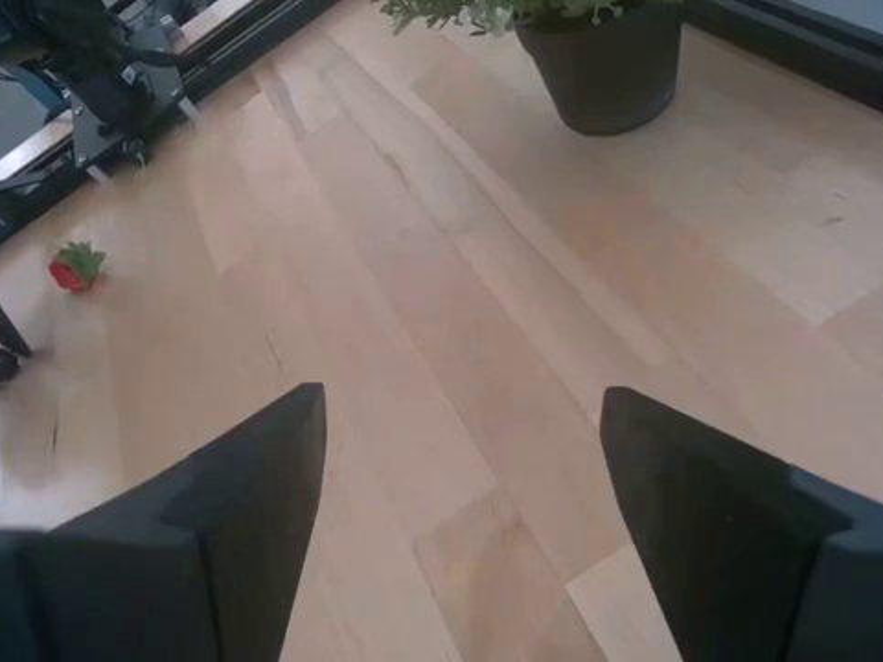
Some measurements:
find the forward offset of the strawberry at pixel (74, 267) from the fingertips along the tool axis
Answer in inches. 13.8 in
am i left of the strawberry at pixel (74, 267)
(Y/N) N
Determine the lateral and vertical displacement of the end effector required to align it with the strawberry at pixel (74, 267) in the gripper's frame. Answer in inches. left: 10.6 in; down: 2.3 in
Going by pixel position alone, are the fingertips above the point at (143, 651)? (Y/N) Y
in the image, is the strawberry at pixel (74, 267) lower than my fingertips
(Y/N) N
